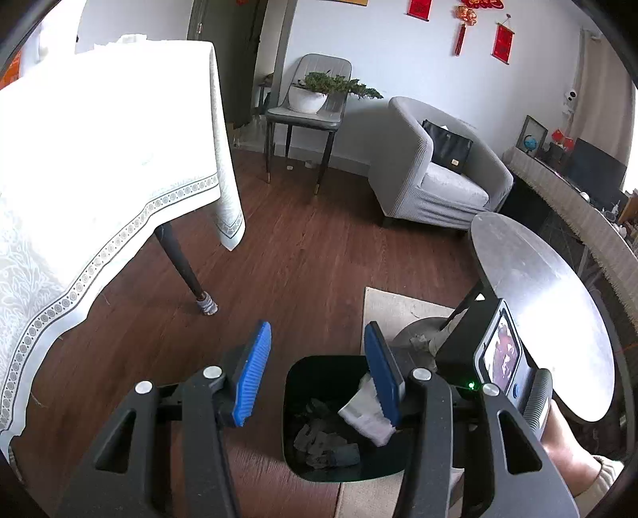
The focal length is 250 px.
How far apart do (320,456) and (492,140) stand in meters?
1.988

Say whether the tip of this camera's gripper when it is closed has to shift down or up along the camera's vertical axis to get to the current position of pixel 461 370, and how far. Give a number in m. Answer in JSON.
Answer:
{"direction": "down", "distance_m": 0.022}

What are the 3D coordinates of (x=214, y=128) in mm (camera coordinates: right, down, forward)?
(-173, -229, 341)

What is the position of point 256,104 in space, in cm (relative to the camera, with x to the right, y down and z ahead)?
(-67.4, -178.7, 227.5)

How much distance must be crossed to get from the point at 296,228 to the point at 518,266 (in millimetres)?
919

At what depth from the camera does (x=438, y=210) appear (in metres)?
1.079

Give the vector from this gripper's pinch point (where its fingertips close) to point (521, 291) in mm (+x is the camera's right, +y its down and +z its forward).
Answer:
(279, 3, 115)

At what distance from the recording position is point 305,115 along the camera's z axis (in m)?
1.121

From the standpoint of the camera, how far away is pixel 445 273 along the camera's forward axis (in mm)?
1061

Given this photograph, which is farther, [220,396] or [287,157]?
[287,157]

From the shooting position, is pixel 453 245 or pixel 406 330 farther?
pixel 453 245

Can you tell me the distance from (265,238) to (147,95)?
828 millimetres

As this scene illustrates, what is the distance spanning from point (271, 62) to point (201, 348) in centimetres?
273.1

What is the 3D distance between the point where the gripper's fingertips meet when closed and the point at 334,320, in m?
0.672

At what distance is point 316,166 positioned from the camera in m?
1.640

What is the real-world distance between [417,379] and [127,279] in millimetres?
992

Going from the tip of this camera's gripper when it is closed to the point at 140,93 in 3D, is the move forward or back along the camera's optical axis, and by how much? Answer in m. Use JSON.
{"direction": "forward", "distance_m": 0.047}

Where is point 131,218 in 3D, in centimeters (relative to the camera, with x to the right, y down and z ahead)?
(-24.4, -6.0, 25.1)

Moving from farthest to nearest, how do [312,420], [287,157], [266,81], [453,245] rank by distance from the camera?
[266,81], [287,157], [453,245], [312,420]

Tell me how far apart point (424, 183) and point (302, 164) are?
0.959 metres

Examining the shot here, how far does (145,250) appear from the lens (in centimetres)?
83.9

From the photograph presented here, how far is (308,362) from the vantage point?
0.400 metres

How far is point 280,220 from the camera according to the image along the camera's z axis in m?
1.121

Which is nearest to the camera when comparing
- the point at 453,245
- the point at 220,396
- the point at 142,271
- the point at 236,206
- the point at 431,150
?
the point at 220,396

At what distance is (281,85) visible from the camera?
4.388 ft

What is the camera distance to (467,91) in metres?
1.083

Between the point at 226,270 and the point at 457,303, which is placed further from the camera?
the point at 457,303
